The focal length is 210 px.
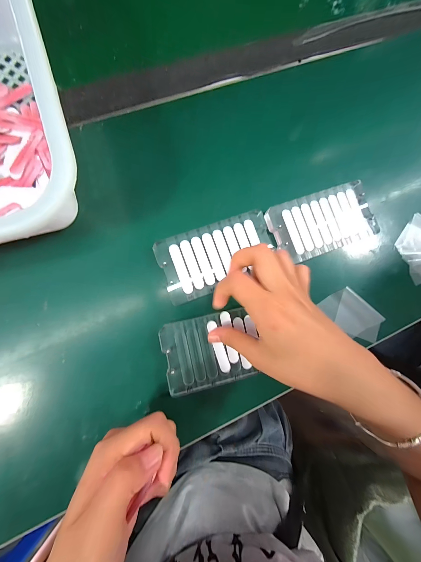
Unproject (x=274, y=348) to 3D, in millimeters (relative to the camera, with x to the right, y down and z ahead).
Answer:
(47, 50, 157)

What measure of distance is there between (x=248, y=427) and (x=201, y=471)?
9.6 centimetres

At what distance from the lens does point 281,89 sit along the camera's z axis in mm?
258

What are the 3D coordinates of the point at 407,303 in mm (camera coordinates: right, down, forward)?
(243, 28, 261)

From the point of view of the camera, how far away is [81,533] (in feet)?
0.387

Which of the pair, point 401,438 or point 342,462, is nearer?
point 401,438

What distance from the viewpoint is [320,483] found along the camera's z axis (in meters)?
0.424

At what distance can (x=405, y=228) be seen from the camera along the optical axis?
0.875 feet

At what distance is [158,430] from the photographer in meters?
0.149

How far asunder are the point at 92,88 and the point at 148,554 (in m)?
0.560

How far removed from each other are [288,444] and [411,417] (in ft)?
1.056

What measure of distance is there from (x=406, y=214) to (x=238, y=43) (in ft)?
0.975

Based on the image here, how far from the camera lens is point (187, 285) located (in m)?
0.216

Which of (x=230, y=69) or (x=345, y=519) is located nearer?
(x=230, y=69)

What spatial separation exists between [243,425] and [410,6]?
67.5 centimetres

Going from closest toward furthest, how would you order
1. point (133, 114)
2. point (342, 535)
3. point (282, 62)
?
1. point (133, 114)
2. point (282, 62)
3. point (342, 535)

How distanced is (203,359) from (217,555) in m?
0.225

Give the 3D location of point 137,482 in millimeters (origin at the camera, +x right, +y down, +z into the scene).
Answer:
(-43, 120, 126)

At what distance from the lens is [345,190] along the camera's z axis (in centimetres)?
24.6

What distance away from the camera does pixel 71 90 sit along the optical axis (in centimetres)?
22.8

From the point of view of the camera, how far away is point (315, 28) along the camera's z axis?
270 mm

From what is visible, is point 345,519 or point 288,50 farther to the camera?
point 345,519

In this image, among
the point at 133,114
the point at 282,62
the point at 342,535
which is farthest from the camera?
the point at 342,535
